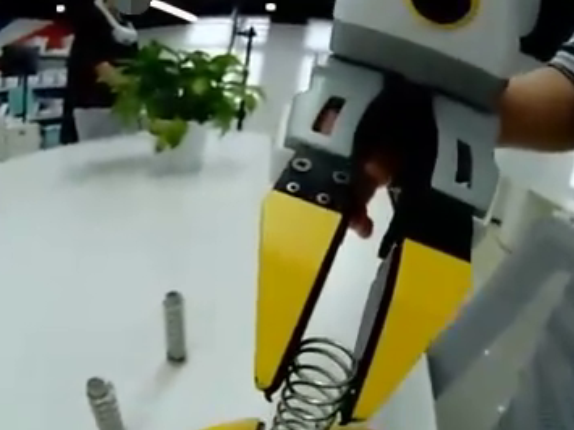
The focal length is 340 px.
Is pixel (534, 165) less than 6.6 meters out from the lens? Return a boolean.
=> True
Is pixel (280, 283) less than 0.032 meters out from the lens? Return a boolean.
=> False
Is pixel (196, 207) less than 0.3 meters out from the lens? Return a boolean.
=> False
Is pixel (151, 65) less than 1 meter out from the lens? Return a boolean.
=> True
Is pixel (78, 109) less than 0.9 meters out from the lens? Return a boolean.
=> False
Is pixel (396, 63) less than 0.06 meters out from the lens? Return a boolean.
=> False
